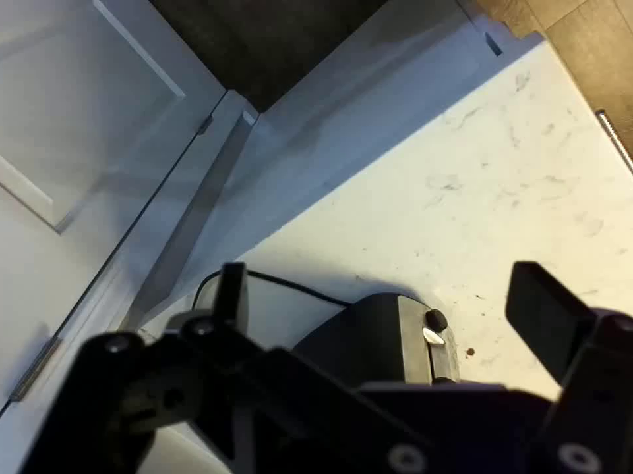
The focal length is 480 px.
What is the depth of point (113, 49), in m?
1.096
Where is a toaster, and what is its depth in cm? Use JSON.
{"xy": [367, 343], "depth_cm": 55.5}
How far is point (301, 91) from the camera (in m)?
1.317
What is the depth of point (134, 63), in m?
1.128
